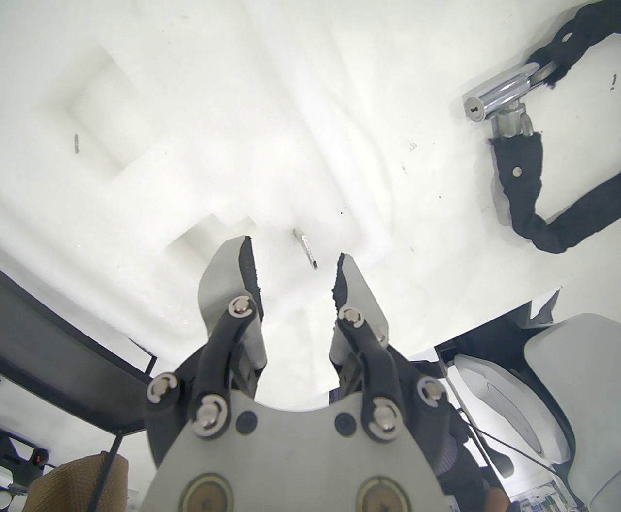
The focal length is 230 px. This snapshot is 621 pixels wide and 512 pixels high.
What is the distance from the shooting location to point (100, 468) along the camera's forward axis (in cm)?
76.6

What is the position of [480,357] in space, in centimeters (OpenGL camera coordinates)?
(45.1, -23.8, -54.5)

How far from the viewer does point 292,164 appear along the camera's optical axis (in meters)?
0.123

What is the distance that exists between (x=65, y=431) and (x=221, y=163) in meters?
2.520

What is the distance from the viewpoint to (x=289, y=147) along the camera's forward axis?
118 millimetres

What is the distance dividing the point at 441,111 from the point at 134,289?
0.783 feet

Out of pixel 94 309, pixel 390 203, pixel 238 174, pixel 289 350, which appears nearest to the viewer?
pixel 238 174

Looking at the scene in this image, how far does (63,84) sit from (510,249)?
350mm

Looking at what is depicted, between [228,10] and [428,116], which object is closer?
[228,10]

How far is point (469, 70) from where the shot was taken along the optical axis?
0.139 metres

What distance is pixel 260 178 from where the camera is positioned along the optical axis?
0.418 feet

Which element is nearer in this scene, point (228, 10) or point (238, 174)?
point (228, 10)

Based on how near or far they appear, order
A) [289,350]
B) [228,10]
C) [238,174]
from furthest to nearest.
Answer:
1. [289,350]
2. [238,174]
3. [228,10]

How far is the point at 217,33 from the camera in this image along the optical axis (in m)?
0.091

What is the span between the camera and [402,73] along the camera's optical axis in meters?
0.138

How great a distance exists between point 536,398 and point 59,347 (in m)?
0.972

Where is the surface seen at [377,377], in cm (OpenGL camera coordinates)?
(2.4, -3.6, -6.9)

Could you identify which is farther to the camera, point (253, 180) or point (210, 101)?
point (253, 180)

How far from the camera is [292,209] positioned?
138mm

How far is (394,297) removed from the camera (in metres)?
0.234

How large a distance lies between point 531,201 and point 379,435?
0.212 meters

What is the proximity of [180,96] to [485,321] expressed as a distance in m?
0.362

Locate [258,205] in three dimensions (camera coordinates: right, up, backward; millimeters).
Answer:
(-22, 32, -136)
